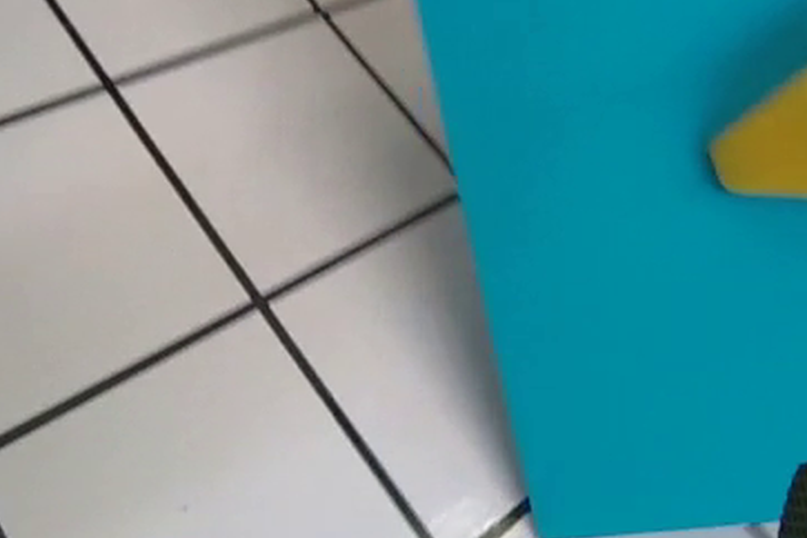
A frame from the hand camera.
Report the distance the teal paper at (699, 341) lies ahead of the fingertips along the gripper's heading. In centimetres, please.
~13.0 cm.
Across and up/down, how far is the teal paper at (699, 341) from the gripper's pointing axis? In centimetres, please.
Right: 9.5 cm / down: 7.6 cm.
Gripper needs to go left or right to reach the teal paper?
Right.
